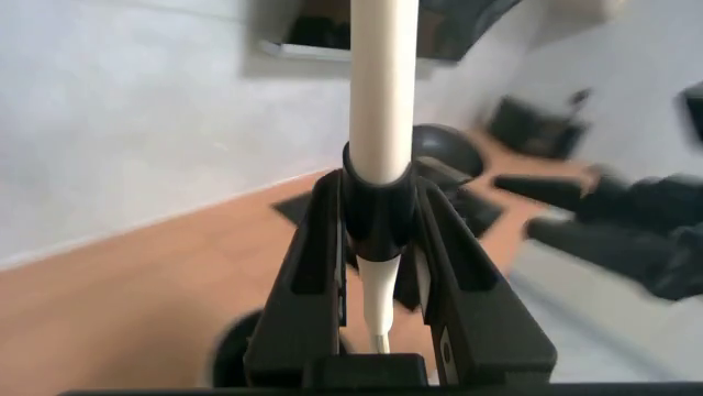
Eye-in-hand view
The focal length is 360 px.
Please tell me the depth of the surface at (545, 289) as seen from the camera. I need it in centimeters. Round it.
184 cm
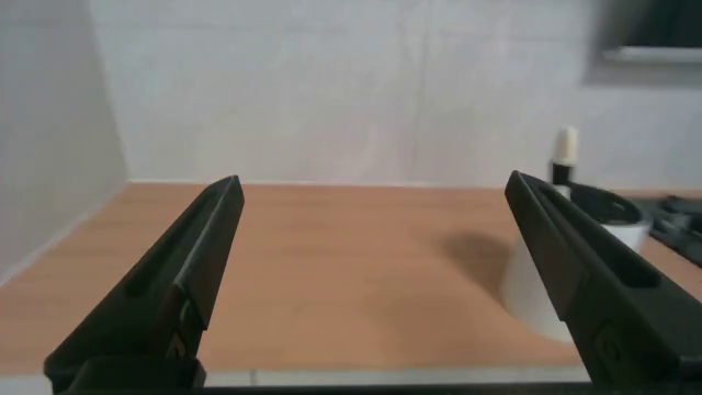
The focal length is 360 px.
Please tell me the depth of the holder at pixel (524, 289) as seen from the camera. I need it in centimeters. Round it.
55 cm
